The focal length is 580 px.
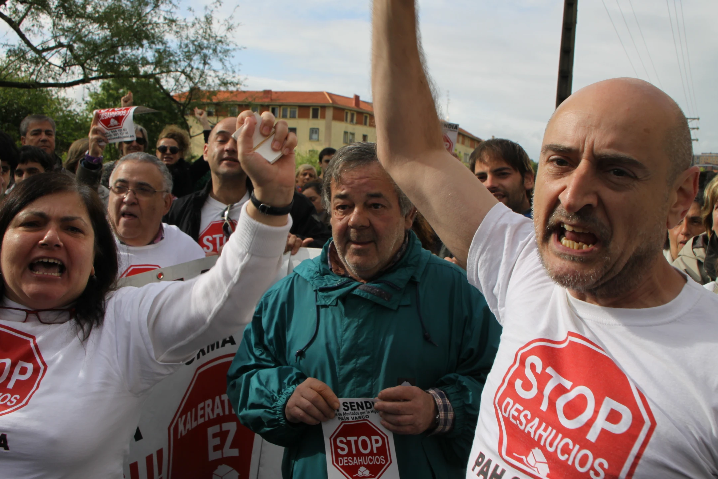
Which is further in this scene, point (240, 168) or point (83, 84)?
point (83, 84)

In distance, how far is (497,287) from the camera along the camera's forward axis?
1788mm

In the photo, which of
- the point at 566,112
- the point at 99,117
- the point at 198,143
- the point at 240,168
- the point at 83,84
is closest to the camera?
the point at 566,112

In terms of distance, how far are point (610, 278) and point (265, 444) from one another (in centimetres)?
208

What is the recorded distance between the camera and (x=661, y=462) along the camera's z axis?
49.2 inches

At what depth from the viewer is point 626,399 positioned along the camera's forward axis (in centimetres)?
131

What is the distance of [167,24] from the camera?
15.7m

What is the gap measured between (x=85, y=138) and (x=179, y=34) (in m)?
11.4

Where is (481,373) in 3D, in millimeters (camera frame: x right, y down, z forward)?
(494, 540, 2336)

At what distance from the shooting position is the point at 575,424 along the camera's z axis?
1.36 metres

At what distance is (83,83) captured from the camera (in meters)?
15.0

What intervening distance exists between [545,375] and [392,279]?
984mm

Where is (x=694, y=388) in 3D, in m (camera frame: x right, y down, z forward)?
(0.73, 0.33, 1.26)

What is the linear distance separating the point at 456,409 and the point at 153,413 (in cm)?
145

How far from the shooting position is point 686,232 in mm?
4426

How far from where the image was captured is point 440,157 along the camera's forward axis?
1868mm

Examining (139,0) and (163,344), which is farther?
(139,0)

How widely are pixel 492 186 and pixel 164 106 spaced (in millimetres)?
15048

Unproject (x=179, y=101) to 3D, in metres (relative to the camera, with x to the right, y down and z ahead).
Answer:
(-5.45, -4.17, 17.59)

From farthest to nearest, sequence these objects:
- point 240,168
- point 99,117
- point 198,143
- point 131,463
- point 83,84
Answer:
point 198,143 → point 83,84 → point 99,117 → point 240,168 → point 131,463

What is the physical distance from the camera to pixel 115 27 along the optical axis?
47.8 feet

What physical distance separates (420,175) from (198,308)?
0.91m

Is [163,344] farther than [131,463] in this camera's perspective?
No
